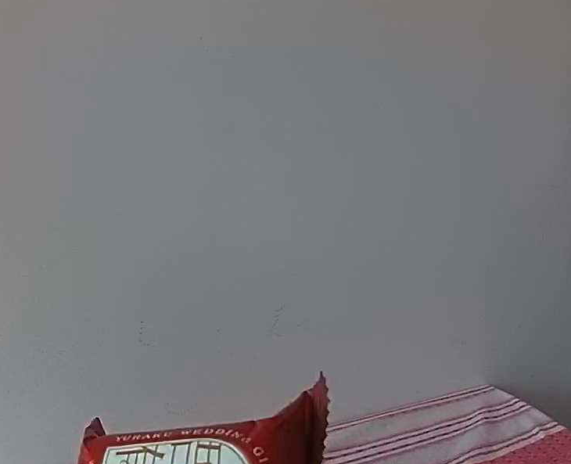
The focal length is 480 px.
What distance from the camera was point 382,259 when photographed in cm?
42.1

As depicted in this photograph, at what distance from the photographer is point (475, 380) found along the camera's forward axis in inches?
19.22

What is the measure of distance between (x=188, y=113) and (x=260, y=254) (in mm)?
120

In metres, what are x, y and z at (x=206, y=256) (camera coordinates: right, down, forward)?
(-0.059, 0.018, 0.355)

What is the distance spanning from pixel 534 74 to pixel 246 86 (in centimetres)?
36.9

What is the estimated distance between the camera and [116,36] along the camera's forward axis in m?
0.32

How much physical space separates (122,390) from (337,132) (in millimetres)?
268

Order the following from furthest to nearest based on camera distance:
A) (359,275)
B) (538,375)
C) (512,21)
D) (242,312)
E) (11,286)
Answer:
1. (538,375)
2. (512,21)
3. (359,275)
4. (242,312)
5. (11,286)

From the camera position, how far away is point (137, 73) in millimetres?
325

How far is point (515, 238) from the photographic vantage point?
499 mm

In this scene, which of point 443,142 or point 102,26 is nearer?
point 102,26

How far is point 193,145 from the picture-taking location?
0.34m

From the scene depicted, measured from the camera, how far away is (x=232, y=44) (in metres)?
0.35

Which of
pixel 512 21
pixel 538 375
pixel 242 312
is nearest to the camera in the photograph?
pixel 242 312

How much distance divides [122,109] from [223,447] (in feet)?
0.94

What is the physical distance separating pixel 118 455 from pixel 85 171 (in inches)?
10.44

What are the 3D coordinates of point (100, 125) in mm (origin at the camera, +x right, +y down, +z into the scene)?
(-124, -80, 317)

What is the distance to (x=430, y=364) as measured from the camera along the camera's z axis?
455 millimetres

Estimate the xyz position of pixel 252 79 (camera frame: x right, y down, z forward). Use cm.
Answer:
(-2.0, -11.9, 36.0)

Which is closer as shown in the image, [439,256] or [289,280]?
[289,280]

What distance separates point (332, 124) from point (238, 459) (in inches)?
13.21

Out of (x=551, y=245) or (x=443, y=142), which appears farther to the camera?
(x=551, y=245)

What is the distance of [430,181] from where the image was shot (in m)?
0.44
